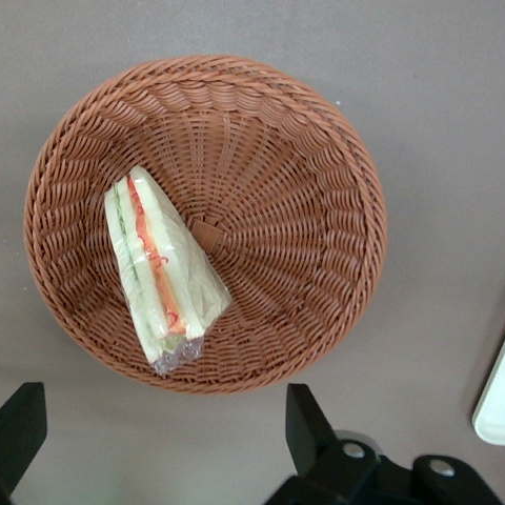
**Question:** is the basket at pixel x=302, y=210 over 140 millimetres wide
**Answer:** yes

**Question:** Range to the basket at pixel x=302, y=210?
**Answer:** It's about 35.6 centimetres away.

